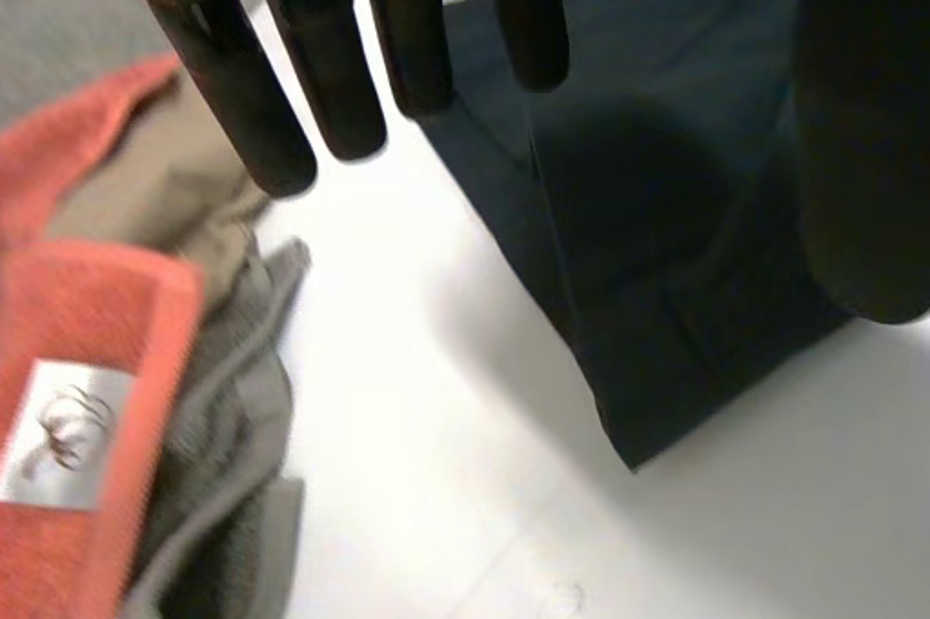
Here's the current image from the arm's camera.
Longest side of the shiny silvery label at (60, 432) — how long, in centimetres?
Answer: About 5.0 cm
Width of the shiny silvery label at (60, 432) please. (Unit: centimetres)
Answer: About 3.3 cm
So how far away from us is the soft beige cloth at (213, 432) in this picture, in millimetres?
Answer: About 289 mm
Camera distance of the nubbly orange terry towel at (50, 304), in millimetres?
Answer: About 280 mm
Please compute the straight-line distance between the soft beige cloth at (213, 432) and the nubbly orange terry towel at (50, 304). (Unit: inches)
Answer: About 3.2 in
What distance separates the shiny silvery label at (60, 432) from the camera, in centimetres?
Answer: About 25.6 cm
